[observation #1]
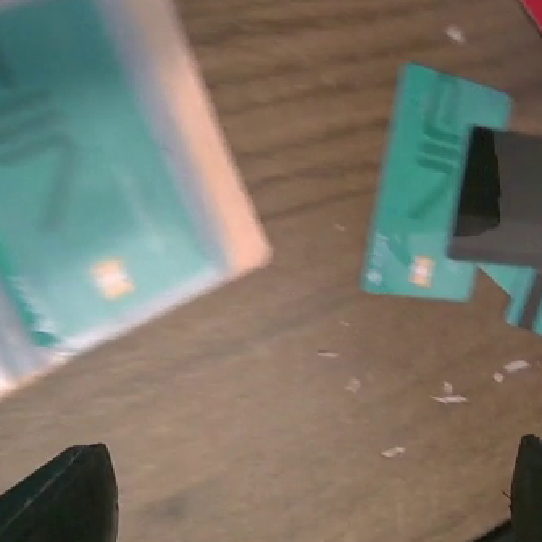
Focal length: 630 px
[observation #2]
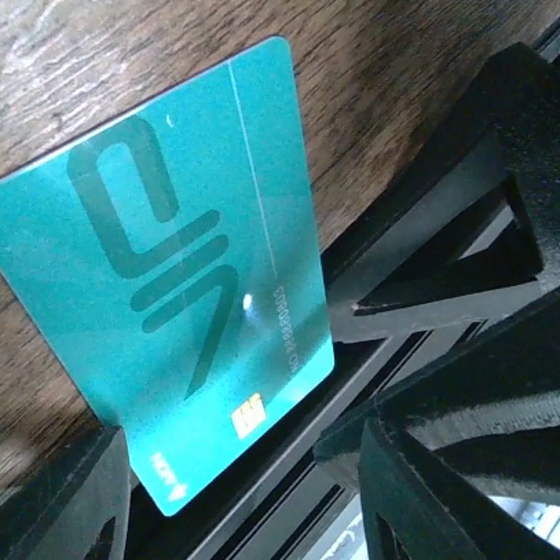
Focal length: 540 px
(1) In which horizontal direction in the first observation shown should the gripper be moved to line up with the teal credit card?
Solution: right
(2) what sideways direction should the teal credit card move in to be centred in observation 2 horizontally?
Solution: right
